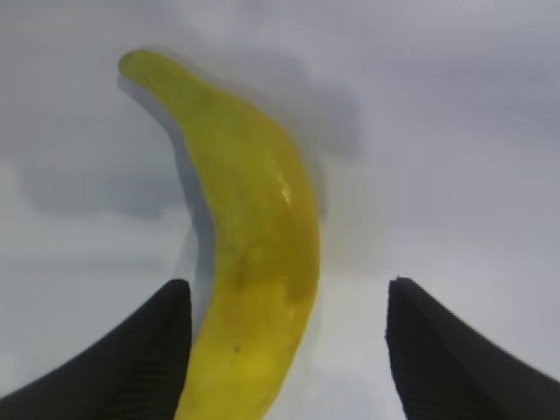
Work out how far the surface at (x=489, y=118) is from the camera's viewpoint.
About 15.8 cm.
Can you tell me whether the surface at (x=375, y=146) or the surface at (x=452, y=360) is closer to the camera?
The surface at (x=452, y=360).
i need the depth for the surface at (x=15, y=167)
About 16.7 cm.
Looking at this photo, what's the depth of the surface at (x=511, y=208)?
About 16.4 cm.
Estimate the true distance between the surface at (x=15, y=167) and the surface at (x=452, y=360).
About 16.4 cm.
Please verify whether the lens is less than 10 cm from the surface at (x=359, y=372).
No.
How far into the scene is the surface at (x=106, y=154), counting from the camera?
About 16.4 cm.
